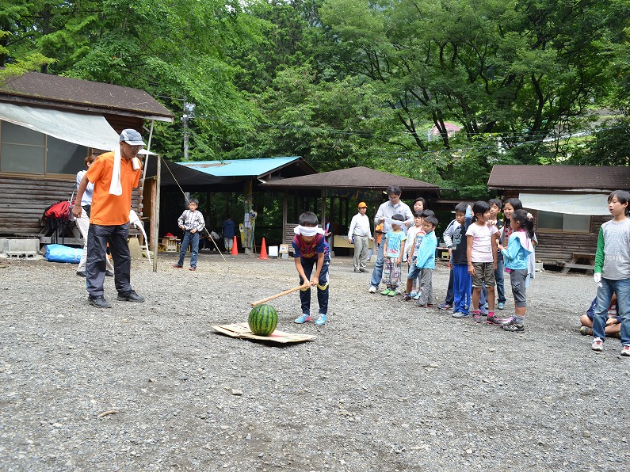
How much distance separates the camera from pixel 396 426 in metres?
4.01

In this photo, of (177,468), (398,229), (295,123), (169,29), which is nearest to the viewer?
(177,468)

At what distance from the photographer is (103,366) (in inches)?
181

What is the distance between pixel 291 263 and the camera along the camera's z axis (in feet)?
60.6

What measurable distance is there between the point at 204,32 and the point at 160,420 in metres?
19.3

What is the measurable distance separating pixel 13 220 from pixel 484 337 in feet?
36.1

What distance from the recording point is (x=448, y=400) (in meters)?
4.59

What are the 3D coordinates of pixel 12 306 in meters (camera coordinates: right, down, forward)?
(-3.32, 0.78, 6.55)

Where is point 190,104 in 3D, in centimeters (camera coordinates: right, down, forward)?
(-432, -459, 2069)

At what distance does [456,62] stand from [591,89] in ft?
21.9

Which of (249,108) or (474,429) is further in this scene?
(249,108)

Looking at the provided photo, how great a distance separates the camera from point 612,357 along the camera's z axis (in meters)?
6.36

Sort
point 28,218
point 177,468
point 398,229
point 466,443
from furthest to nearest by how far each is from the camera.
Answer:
point 28,218, point 398,229, point 466,443, point 177,468

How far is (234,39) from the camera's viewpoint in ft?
73.2

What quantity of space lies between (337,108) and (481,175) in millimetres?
7361

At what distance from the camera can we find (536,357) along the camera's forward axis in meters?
6.18

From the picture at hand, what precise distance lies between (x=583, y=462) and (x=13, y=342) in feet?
14.6

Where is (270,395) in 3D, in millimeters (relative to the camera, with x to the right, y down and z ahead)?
(-325, 1171, 4359)

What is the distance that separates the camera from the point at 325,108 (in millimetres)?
27340

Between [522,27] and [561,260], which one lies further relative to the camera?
[522,27]

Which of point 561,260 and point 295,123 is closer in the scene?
point 561,260

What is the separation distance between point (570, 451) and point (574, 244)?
61.6ft

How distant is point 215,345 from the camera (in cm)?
558
